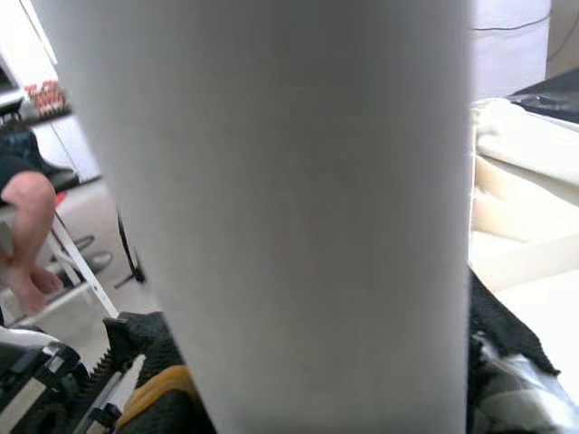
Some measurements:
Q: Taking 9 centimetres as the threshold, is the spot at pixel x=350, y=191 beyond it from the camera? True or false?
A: false
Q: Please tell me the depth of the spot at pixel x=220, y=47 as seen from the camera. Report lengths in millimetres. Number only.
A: 41
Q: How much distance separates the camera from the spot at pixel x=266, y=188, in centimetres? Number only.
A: 4.8
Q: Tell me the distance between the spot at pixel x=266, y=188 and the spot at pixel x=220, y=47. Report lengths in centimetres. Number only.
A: 1.7
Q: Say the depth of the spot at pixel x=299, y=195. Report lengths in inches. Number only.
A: 1.9
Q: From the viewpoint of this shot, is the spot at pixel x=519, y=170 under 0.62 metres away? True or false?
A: true
